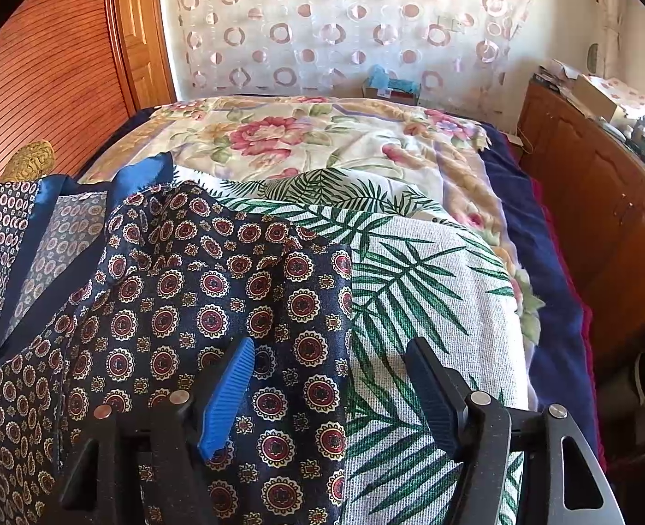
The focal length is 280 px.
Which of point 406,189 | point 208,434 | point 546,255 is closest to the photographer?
point 208,434

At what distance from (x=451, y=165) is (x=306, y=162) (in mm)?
374

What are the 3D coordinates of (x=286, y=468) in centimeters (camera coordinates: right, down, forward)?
(-1.3, 7.1, 8.1)

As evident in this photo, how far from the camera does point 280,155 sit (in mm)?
701

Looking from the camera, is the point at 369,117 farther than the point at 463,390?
Yes

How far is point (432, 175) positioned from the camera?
638mm

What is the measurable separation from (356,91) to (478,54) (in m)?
0.772

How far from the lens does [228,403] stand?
0.261 feet

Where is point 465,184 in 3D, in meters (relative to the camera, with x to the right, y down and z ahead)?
(0.343, -0.190, 0.619)

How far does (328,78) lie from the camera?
1.458 m

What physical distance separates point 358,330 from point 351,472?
6.2 cm

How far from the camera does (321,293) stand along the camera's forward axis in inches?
4.91

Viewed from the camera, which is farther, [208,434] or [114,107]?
[114,107]

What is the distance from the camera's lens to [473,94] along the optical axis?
4.226 ft

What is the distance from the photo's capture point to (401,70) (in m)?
1.321

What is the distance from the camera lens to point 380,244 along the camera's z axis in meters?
0.159

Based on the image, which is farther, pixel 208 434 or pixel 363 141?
pixel 363 141

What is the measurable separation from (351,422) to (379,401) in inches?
0.58

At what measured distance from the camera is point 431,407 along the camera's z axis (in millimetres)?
78

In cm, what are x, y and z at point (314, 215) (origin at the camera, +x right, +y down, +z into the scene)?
(-0.5, -2.8, 17.5)

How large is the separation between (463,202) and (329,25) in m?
1.368

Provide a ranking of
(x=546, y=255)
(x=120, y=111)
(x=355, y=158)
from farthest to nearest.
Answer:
1. (x=120, y=111)
2. (x=355, y=158)
3. (x=546, y=255)

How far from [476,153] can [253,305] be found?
870mm
